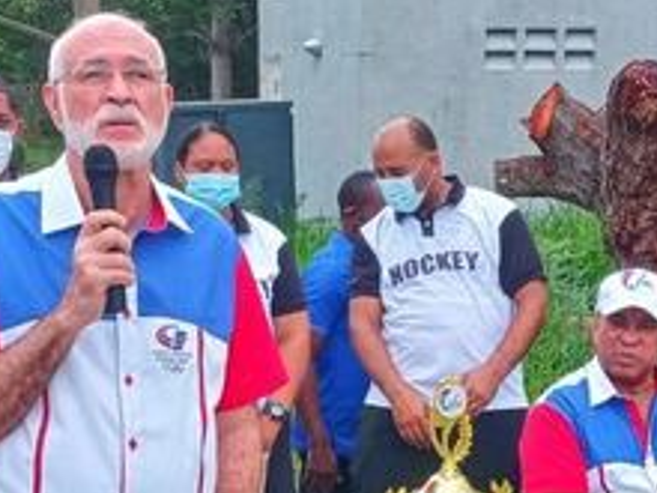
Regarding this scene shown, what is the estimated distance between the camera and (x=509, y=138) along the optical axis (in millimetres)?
11378

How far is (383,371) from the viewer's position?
4.27 meters

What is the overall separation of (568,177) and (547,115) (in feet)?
1.14

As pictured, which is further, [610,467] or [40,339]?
[610,467]

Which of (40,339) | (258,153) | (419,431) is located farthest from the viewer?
(258,153)

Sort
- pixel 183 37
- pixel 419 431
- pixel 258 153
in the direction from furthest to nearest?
pixel 183 37, pixel 258 153, pixel 419 431

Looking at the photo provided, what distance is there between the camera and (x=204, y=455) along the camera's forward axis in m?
2.34

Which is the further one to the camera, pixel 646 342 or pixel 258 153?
pixel 258 153

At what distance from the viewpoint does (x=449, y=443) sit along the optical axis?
2694 mm

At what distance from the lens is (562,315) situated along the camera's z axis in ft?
25.7

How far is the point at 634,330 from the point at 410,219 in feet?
3.48

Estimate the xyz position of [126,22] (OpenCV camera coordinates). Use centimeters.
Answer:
(-31, -34, 231)

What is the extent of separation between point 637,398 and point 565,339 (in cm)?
413

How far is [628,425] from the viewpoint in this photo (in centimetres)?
346

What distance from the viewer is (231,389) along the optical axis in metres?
2.44

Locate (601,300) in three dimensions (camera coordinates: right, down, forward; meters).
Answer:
(0.64, 0.13, 3.57)

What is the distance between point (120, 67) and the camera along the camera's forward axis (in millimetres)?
2258

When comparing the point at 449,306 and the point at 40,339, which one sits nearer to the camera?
the point at 40,339

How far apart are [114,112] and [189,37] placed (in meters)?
20.3

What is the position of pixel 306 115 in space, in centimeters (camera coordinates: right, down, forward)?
(-18, -105, 1215)

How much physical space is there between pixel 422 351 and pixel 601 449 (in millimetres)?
943

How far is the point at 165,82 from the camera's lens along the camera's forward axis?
2336mm

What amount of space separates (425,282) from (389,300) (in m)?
0.12
